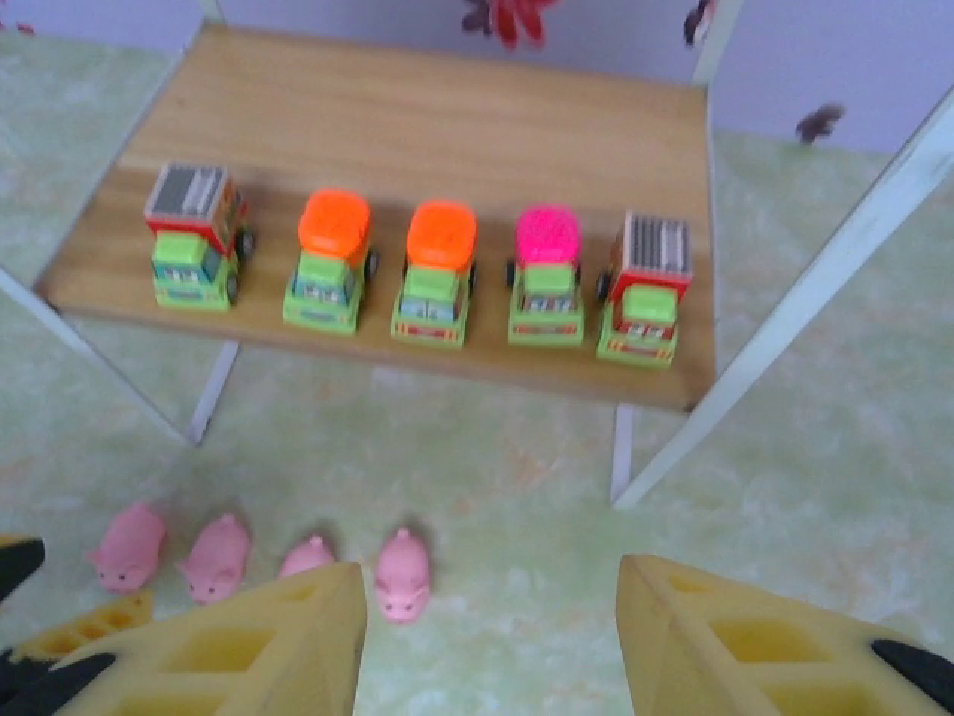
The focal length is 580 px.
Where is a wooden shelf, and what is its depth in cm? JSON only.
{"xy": [449, 106], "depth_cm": 30.7}
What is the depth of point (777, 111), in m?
0.515
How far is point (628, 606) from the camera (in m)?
0.089
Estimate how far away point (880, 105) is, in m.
0.496
